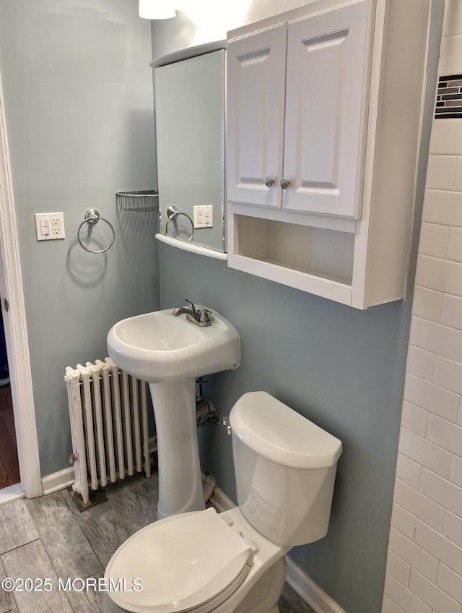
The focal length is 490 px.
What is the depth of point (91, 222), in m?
2.100
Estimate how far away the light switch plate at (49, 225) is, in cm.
201.2
